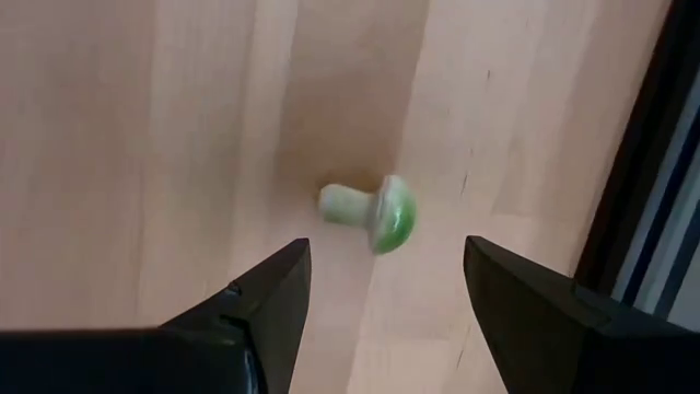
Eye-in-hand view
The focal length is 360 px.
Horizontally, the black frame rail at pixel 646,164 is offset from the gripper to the right.
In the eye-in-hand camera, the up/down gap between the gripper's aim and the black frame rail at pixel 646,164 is 1.7 cm up.
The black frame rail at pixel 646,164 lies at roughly 14.7 cm from the camera.
